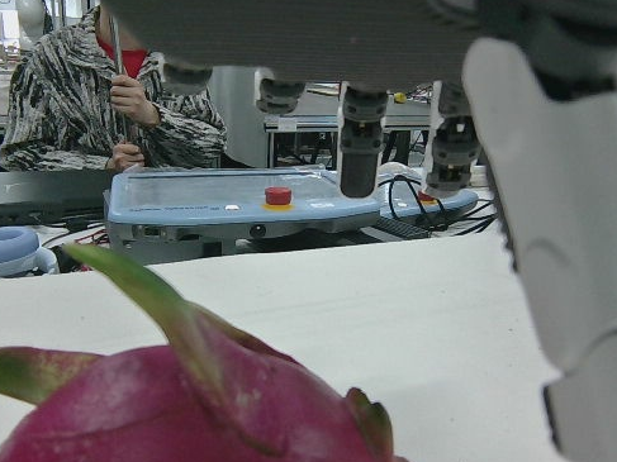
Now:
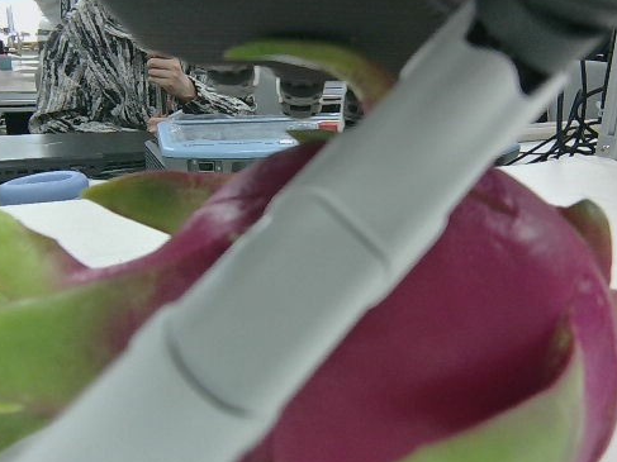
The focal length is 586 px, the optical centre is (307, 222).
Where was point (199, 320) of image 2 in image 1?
out of view
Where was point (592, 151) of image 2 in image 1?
hidden
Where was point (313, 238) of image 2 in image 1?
out of view
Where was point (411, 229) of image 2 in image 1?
out of view
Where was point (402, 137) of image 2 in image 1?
out of view
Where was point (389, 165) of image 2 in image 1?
out of view
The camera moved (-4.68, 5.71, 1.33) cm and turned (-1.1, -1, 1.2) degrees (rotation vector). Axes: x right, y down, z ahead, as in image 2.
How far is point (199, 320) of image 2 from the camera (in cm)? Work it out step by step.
Match in image 1: out of view, so can't triangulate
Depth: about 6.8 cm
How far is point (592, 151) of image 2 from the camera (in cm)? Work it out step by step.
Match in image 1: hidden, so can't triangulate
Depth: about 69.3 cm
